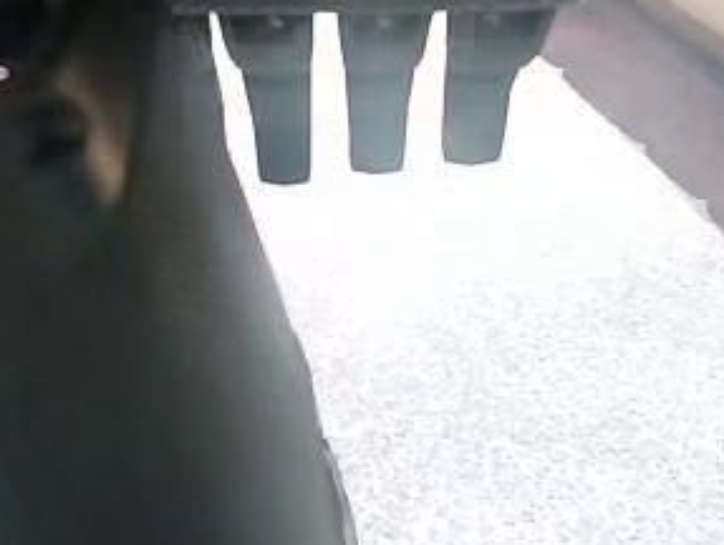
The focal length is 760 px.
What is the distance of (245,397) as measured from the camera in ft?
0.242

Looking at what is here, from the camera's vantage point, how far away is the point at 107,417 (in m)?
0.065

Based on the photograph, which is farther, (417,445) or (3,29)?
(417,445)

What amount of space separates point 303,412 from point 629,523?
440 millimetres

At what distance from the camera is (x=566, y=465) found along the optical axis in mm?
502

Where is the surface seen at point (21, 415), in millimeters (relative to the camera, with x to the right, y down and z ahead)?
(-28, 12, 62)

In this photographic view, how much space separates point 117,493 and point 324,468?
28 millimetres

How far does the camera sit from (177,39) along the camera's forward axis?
63 millimetres

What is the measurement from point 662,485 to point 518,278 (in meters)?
0.200

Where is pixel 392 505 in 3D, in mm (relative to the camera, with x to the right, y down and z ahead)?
(18, 141, 478)

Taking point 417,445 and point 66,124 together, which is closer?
point 66,124

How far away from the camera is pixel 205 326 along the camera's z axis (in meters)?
0.068

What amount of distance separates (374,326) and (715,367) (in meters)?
0.245

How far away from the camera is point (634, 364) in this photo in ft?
1.861

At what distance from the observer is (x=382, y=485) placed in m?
0.488

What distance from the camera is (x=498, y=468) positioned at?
0.499 metres

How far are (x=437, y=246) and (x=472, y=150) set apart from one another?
540 millimetres

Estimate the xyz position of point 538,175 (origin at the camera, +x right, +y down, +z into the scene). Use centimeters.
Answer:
(17.3, -9.7, 75.2)

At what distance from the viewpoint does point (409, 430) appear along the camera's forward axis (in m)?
0.520

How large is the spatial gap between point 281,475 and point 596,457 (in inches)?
18.24
